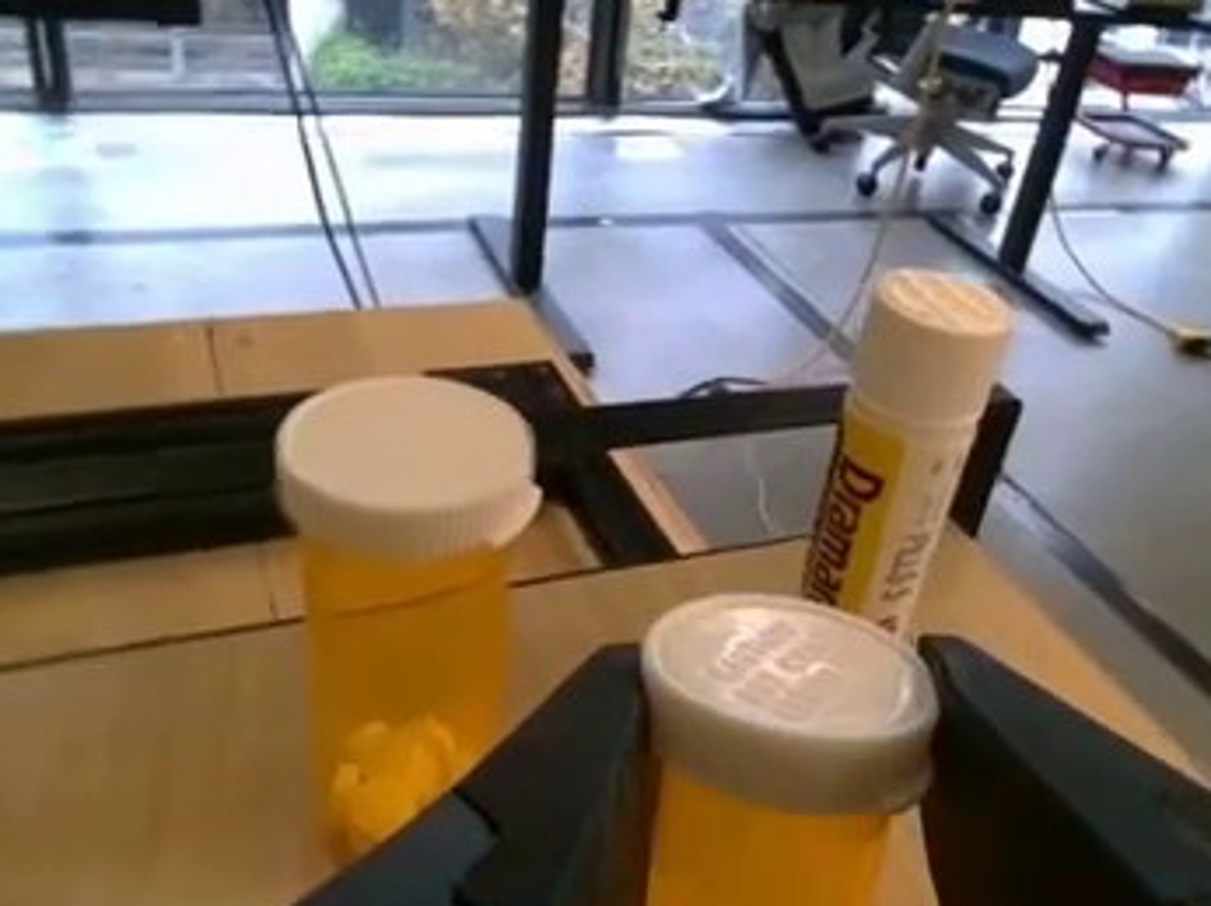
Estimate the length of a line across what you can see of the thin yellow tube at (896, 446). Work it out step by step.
Actual size ≈ 1.8 cm
Opposite edges: (837, 429), (965, 467)
Apparent size = sqrt((965 - 837)^2 + (467 - 429)^2) = 134 px
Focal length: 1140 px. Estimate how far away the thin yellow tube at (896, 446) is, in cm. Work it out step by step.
Depth = focal length * actual size / apparent size = 1140 * 1.8 / 134 = 15.3 cm
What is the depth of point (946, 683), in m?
0.095
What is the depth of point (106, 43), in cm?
327.7
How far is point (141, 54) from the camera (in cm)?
332.7
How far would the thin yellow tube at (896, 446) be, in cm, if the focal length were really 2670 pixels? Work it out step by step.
Depth = focal length * actual size / apparent size = 2670 * 1.8 / 134 = 35.9 cm
